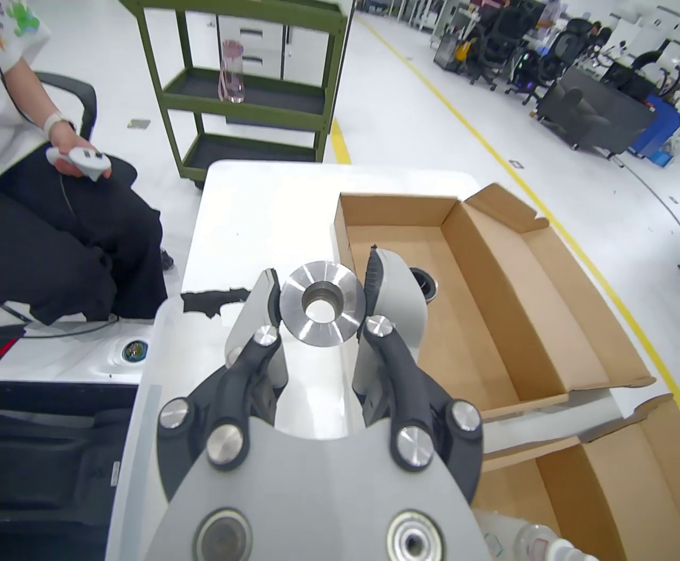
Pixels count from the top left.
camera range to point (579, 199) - 6 feet
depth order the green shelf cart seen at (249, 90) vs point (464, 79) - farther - point (464, 79)
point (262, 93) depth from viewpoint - 4 feet
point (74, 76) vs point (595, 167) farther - point (595, 167)
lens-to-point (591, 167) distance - 7 feet
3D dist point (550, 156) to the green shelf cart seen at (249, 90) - 8 feet
